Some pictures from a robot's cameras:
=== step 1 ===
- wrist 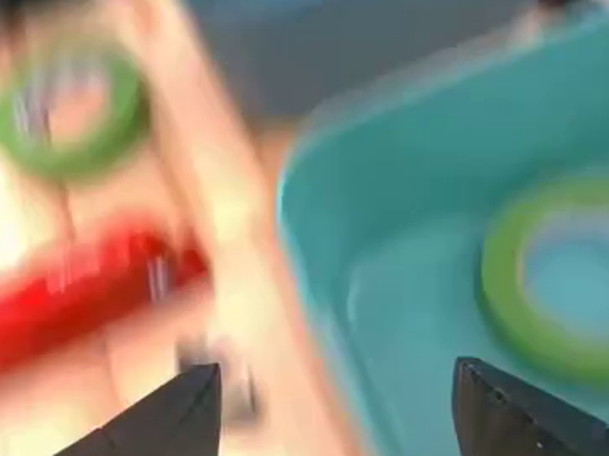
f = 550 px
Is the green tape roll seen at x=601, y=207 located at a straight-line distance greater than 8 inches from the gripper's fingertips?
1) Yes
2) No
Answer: 1
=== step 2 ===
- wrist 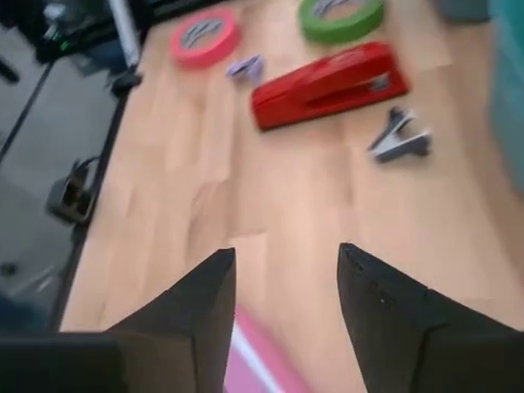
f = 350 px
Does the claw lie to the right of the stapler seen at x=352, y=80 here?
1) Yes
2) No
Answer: 2
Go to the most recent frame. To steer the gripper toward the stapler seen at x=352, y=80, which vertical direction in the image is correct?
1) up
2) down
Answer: 1
